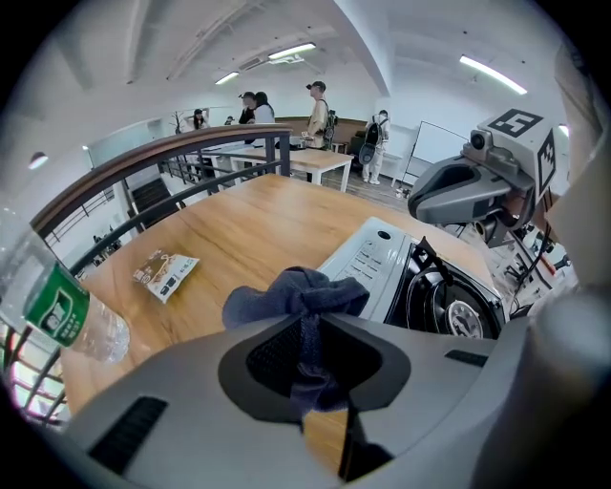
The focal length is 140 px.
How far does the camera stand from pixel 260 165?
2.447ft

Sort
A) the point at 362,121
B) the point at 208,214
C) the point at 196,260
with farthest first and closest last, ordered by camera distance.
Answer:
1. the point at 362,121
2. the point at 208,214
3. the point at 196,260

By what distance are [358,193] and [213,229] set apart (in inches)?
103.87

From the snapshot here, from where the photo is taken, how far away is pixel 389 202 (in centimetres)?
231.8

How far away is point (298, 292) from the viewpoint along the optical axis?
116 mm

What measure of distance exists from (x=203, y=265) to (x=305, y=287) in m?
0.23

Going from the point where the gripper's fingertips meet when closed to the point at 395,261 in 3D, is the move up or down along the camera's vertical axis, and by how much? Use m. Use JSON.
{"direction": "up", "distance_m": 0.030}

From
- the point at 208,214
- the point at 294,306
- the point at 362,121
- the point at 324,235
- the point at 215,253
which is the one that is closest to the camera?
the point at 294,306

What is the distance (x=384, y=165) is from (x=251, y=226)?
13.286 feet

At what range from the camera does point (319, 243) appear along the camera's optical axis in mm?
317

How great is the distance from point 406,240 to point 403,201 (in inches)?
114.62

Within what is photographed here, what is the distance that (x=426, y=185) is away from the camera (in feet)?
0.38

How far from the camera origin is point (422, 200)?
110 mm

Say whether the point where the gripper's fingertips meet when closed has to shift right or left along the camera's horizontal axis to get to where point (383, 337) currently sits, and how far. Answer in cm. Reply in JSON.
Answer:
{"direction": "right", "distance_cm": 3.4}

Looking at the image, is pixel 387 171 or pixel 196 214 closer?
pixel 196 214

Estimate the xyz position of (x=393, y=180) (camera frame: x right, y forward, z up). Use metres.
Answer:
(2.140, 3.010, 1.548)

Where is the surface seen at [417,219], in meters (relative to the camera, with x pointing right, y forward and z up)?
(0.110, 0.120, 0.024)

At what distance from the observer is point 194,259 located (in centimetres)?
23.7

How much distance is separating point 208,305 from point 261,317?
5.86 inches

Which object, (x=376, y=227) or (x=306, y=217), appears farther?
(x=306, y=217)

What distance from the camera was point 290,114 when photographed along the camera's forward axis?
3.41 metres

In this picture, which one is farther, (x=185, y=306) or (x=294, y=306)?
(x=185, y=306)

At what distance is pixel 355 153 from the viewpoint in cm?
339.2

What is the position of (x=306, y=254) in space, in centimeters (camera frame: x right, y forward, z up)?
(0.3, 28.9, -2.2)

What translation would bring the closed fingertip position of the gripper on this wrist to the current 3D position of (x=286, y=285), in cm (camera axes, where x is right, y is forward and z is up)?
(-2.4, 0.9, 1.8)

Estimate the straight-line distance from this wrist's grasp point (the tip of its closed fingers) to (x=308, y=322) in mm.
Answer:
12

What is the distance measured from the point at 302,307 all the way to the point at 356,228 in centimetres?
30.6
